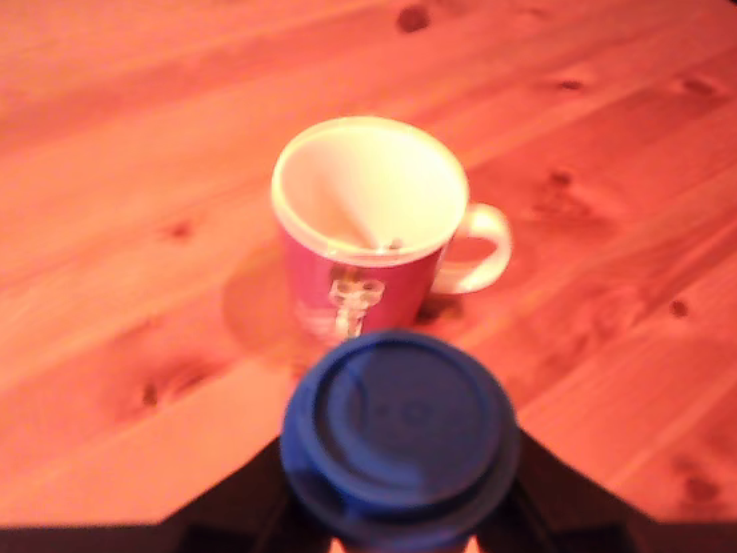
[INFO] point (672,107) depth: 469 mm.
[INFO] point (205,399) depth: 290 mm.
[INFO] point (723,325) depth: 346 mm.
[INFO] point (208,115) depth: 410 mm.
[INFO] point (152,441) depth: 275 mm.
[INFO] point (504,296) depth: 343 mm.
